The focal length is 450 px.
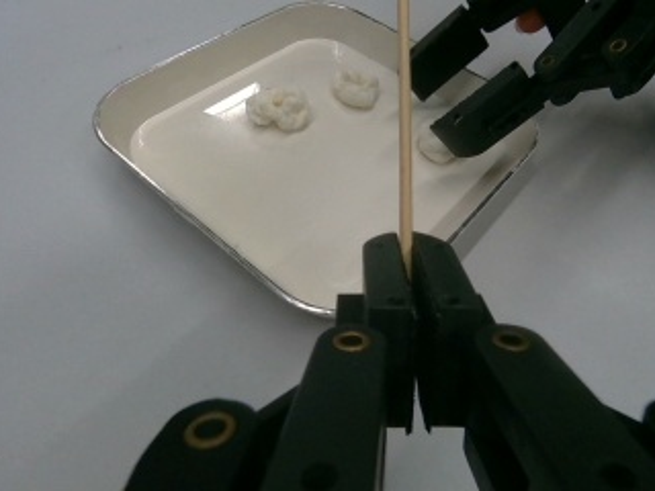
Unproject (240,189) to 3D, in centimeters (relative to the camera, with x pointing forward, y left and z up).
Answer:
(18.6, 3.6, 2.3)

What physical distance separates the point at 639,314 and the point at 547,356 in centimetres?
13.5

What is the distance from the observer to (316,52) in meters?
0.244

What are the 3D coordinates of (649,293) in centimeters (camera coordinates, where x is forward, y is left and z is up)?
(16.8, -12.9, -1.9)

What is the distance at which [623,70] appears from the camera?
0.445 ft

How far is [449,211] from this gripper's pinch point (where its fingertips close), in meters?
0.082

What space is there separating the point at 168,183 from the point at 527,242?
15.0cm

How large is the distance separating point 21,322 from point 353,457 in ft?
0.479

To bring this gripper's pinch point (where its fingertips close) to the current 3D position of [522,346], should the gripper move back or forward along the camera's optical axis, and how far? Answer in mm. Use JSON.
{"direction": "back", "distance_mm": 48}

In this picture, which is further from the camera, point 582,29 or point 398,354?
point 582,29

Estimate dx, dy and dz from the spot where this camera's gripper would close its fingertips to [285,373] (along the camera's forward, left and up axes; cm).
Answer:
(3.2, 3.0, -3.4)

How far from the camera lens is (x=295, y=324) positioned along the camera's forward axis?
0.155m

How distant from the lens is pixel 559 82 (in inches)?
5.95

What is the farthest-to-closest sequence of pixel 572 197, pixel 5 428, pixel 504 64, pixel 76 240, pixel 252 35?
pixel 504 64 → pixel 252 35 → pixel 572 197 → pixel 76 240 → pixel 5 428

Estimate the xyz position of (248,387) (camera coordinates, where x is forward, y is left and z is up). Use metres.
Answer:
(0.142, 0.025, -0.045)

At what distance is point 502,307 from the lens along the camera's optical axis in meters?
0.162

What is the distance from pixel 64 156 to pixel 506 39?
0.831 ft

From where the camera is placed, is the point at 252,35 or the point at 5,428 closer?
the point at 5,428

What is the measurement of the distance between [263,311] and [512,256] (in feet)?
0.331

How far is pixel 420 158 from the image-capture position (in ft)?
0.660

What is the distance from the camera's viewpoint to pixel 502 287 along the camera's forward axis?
0.167 meters

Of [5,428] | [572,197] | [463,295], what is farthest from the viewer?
[572,197]

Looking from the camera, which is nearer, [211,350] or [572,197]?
[211,350]

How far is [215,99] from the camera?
0.217 m

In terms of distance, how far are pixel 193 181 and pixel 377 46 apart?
12.6 cm

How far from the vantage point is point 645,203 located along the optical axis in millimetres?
196

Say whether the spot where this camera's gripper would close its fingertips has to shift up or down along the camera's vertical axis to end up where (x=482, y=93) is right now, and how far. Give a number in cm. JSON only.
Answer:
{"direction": "up", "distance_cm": 6.5}
